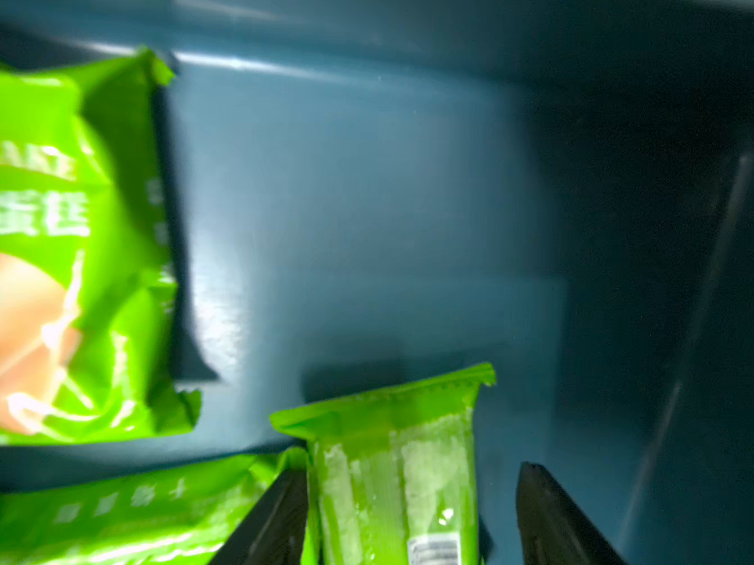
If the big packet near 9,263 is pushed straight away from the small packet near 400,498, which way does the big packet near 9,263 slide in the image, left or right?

Left

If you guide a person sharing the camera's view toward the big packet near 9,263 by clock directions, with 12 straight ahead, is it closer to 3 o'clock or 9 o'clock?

9 o'clock

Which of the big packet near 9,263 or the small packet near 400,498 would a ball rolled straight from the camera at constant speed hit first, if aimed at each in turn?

The big packet

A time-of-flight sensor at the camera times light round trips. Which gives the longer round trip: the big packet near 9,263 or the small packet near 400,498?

The small packet

